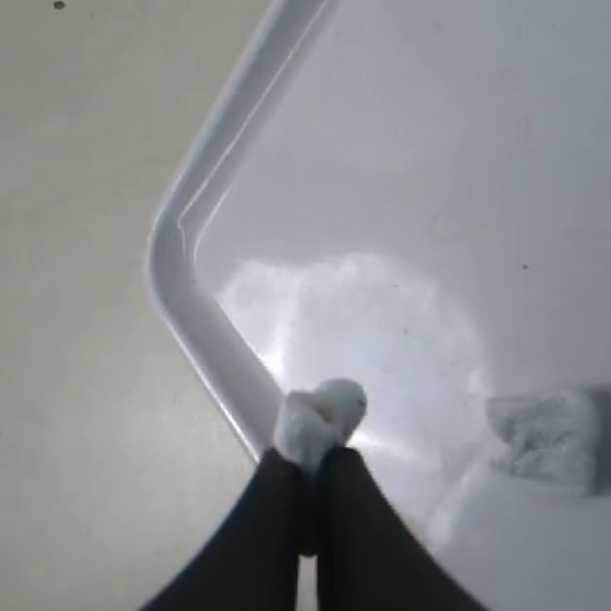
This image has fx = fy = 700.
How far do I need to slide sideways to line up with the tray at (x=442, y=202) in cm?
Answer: Probably 3.8 centimeters to the right.
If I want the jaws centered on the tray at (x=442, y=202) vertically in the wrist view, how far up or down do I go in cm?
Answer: Just 3.1 centimeters up.
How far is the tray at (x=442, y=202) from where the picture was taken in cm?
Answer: Around 20.1 centimeters.
